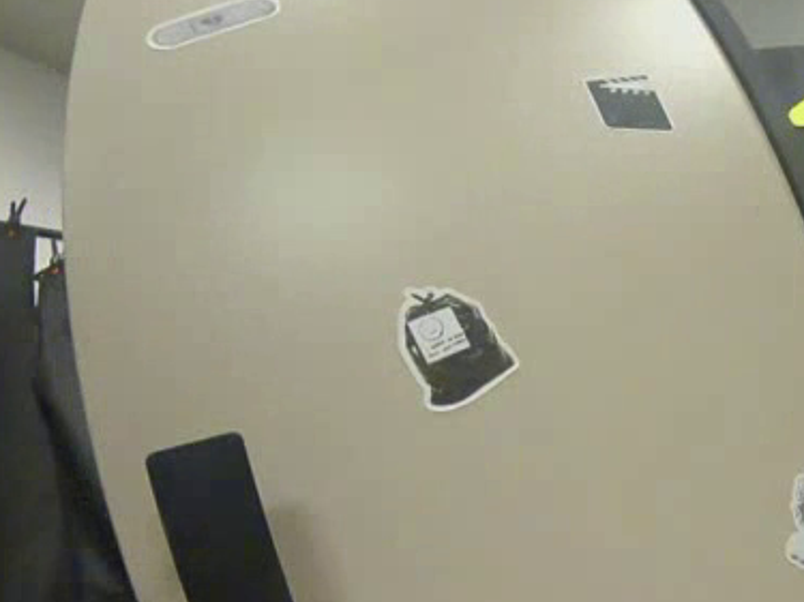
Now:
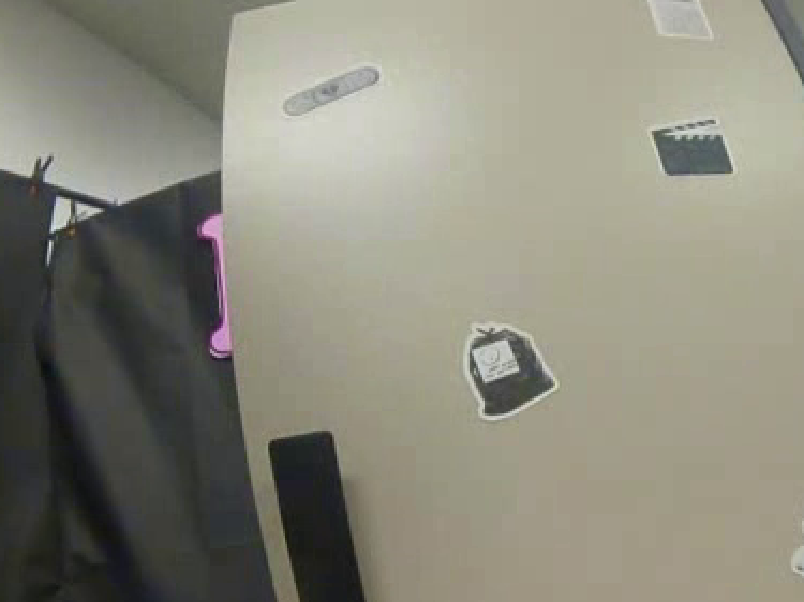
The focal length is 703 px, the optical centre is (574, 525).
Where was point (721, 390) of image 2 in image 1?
[660, 379]
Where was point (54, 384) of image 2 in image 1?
[54, 421]
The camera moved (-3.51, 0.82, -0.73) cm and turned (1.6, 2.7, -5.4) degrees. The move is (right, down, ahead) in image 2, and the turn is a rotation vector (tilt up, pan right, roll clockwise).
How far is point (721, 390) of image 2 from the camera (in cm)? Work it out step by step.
Match in image 1: (660, 379)
Lens distortion: too large to triangulate
Depth ≈ 29.1 cm
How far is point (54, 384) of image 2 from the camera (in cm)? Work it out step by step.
Match in image 1: (54, 421)
Lens distortion: too large to triangulate
Depth ≈ 84.1 cm
